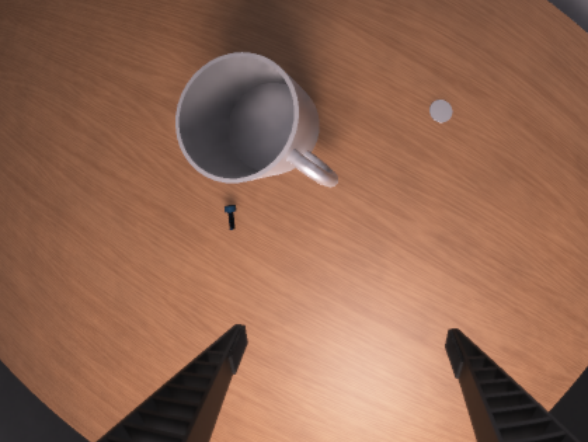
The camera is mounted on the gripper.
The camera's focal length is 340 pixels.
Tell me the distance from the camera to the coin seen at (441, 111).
272 millimetres

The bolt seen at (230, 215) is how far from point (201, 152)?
87 millimetres

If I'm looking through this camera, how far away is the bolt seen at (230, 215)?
324 millimetres

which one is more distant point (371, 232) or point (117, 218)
point (117, 218)

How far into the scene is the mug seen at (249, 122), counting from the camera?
308 millimetres

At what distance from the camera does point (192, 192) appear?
337 millimetres

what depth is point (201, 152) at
251 millimetres

